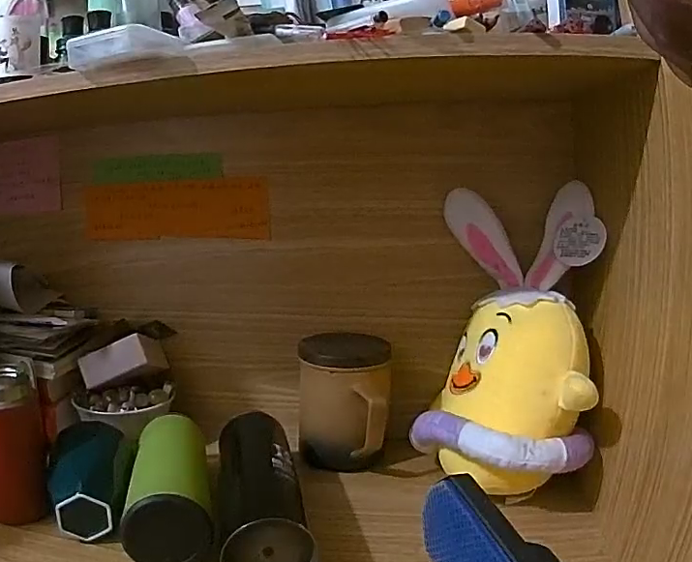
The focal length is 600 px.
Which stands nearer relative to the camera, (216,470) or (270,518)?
(270,518)

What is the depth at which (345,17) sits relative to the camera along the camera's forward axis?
0.41 m

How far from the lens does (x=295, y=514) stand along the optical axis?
374 mm

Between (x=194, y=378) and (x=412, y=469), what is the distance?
0.26m

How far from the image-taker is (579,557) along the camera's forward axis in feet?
1.34

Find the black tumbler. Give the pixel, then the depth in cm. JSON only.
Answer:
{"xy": [264, 503], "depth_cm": 37.8}

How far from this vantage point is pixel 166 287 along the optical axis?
62.6 centimetres

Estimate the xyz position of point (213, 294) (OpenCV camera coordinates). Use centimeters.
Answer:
(-14.1, 1.4, 62.5)

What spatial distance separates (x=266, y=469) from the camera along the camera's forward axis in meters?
0.42

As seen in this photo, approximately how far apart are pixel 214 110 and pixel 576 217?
0.36 meters

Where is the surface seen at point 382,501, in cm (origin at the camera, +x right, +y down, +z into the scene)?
(4.0, 19.0, 49.9)

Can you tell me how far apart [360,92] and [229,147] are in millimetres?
170

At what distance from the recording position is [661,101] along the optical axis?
36.1cm

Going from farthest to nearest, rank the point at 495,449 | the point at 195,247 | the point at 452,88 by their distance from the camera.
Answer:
the point at 195,247
the point at 452,88
the point at 495,449

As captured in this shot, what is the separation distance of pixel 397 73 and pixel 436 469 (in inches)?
14.32

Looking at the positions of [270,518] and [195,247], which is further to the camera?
[195,247]

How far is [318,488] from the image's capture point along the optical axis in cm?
51.9

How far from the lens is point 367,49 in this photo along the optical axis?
0.36 metres
